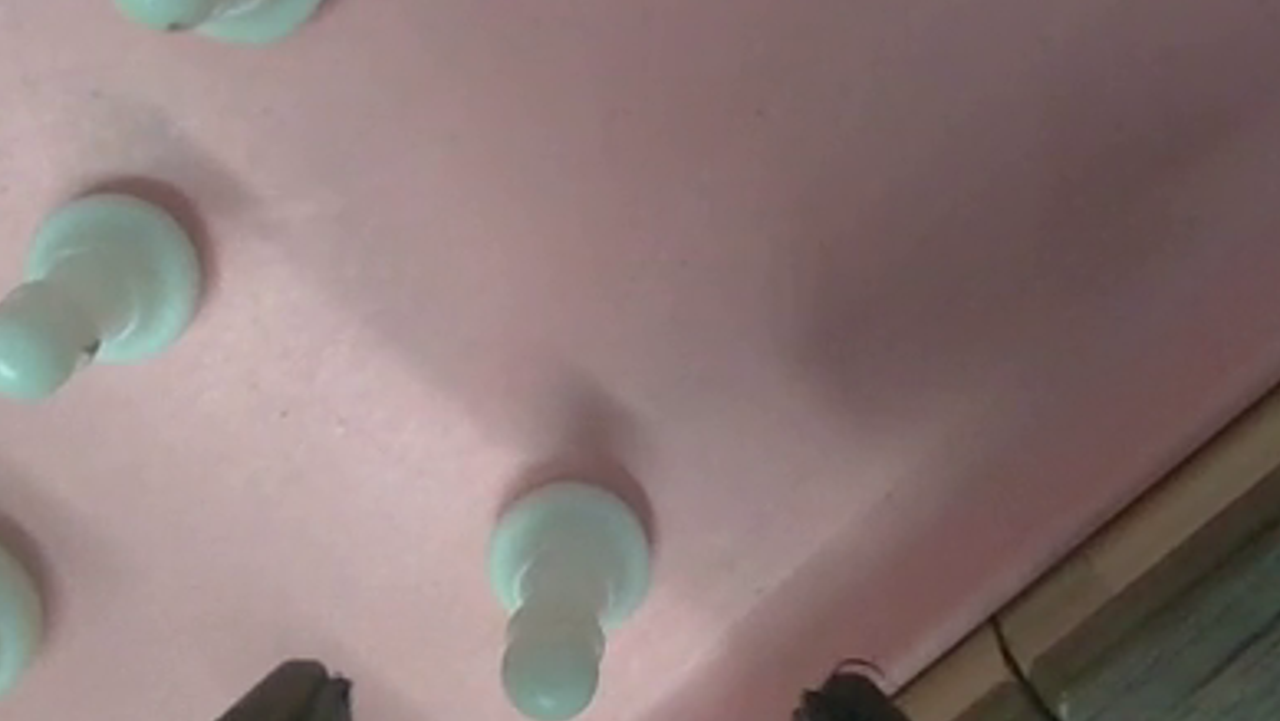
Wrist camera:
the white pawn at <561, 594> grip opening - 13 mm
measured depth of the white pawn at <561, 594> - 117 mm
